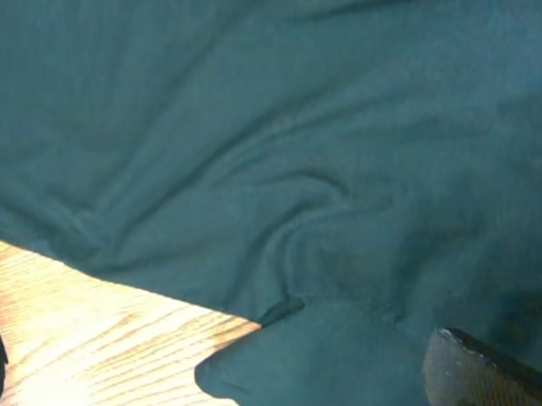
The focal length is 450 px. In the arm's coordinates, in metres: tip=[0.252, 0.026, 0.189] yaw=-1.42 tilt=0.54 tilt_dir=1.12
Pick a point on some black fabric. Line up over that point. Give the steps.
Black fabric: at (316, 131)
Spot straight below the gripper: (362, 206)
Gap right in the picture ≈ -0.031 m
Gap up in the picture ≈ 0.045 m
Picture right, in the arm's axes = (cos(yaw), sin(yaw)) = (cos(-1.42), sin(-1.42)) = (0.150, -0.989)
Picture up, in the arm's axes = (-sin(yaw), cos(yaw)) = (0.989, 0.150)
Move = gap right × picture right + gap up × picture up = -0.031 × (0.150, -0.989) + 0.045 × (0.989, 0.150) = (0.040, 0.037) m
New position = tip + move = (0.252, 0.026) + (0.040, 0.037) = (0.292, 0.063) m
Length of the move = √(0.040² + 0.037²) = 0.054 m
Lined up to begin with (within 0.02 m)? 0.054 ≥ 0.02, so no
